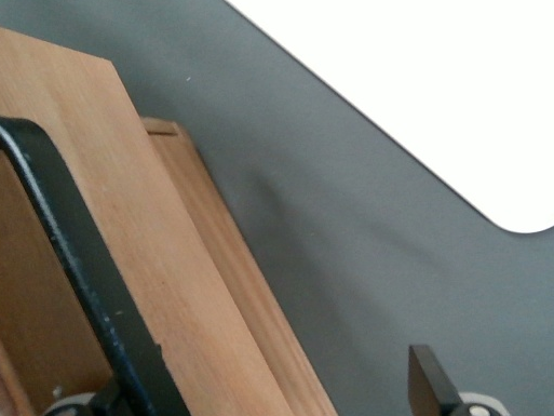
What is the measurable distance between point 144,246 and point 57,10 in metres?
0.410

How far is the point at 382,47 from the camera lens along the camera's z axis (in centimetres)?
34.1

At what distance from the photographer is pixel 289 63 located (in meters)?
0.375

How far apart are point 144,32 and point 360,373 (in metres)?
0.397

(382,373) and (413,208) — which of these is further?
(382,373)

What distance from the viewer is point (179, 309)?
0.587ft

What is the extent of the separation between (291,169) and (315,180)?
26 mm

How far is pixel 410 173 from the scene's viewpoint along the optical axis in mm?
346

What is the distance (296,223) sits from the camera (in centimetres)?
39.3

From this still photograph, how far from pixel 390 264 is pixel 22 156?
306 mm

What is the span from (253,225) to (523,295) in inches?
9.71

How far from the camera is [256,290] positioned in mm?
391

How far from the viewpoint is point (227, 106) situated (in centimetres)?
40.5

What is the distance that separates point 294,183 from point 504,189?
0.590ft

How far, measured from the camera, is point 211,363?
0.588 feet

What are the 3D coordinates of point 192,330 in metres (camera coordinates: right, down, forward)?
(-0.036, 0.052, 0.180)

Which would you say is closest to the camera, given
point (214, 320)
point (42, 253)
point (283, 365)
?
point (42, 253)

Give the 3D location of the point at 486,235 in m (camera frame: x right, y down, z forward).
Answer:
(0.172, 0.022, 0.329)

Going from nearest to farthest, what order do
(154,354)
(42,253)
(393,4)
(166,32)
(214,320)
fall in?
(154,354) < (42,253) < (214,320) < (393,4) < (166,32)

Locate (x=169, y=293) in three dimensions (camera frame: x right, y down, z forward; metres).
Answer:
(-0.045, 0.036, 0.178)

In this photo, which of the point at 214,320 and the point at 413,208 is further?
the point at 413,208

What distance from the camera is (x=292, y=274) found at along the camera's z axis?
15.84 inches

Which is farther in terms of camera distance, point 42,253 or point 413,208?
point 413,208
